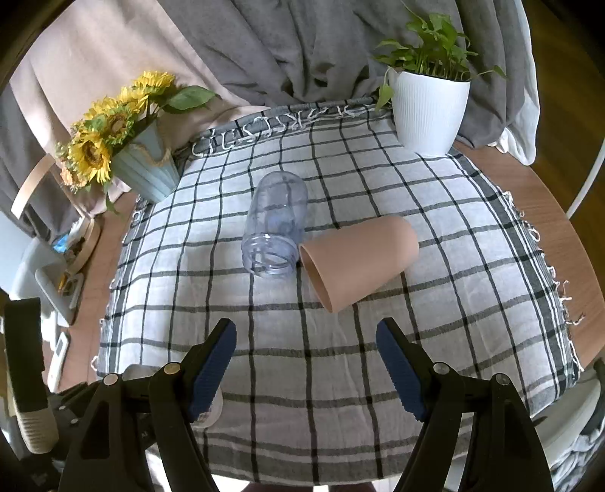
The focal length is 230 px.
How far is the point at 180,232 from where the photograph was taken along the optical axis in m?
0.354

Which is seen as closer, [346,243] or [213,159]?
[346,243]

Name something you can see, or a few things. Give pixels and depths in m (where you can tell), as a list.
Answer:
- white plant pot (429,109): 0.261 m
- round wooden table (548,212)
- checked cloth (435,340): 0.198 m

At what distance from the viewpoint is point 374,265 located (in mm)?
198

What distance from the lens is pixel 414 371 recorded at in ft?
0.212

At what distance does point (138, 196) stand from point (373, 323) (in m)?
0.613

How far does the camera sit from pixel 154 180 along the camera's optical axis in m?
0.383

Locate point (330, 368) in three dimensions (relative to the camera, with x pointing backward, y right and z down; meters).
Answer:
(-0.208, 0.024, 0.105)

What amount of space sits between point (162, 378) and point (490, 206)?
40.5 cm

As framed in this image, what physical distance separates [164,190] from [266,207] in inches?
12.59

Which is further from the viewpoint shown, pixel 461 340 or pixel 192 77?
pixel 192 77

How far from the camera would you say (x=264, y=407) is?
0.197 metres

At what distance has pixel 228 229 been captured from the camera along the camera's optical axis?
331mm

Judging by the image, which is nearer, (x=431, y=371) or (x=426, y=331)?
(x=431, y=371)

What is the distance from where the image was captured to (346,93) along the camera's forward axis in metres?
0.397

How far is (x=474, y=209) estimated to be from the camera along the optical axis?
0.876ft

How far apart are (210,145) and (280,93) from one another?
19.6 centimetres

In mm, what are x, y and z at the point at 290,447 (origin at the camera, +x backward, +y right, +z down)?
(-170, -15, 180)
